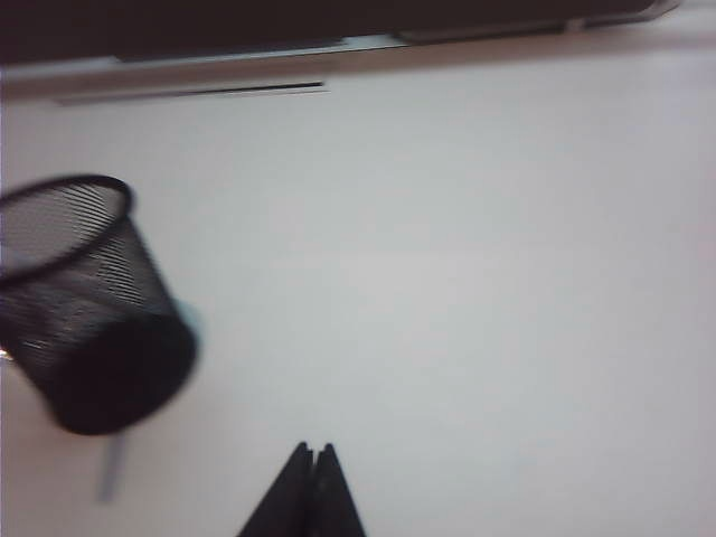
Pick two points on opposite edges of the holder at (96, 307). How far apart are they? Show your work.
True size ~ 13.3 cm
Edge pixels: (27, 185), (136, 423)
Apparent size = sqrt((136 - 27)**2 + (423 - 185)**2) = 262 px
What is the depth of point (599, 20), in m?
0.680
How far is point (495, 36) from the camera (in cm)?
70.1
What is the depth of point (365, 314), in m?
0.298
